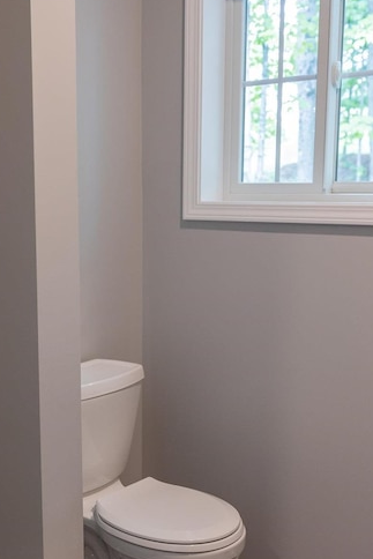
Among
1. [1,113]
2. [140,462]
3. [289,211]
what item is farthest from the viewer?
[140,462]

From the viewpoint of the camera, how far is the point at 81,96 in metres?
2.48

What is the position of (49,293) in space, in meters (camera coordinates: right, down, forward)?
(-0.31, 0.03, 1.68)

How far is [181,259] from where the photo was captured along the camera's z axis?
2712 mm

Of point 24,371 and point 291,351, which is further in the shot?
point 291,351

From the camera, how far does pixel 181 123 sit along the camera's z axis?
8.73ft

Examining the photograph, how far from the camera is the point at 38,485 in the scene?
1.71 m

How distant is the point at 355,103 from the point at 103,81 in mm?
830

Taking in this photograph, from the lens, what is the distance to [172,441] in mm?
2802

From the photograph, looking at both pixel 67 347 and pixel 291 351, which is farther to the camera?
pixel 291 351

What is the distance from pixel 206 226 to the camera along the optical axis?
8.63ft

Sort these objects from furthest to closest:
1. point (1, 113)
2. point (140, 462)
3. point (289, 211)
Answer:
point (140, 462) → point (289, 211) → point (1, 113)

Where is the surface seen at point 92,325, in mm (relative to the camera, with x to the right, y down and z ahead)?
(-325, 159, 2592)

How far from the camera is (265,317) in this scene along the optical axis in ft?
8.25

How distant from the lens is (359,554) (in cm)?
237

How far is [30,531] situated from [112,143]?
1404mm

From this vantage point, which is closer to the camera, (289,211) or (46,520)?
(46,520)

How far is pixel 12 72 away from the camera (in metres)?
1.63

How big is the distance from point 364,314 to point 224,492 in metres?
0.85

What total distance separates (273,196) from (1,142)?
121cm

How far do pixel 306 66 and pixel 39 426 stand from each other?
1542 millimetres

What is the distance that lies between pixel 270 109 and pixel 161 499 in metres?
1.36

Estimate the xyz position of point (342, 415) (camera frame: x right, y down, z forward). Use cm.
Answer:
(48, 42, 237)
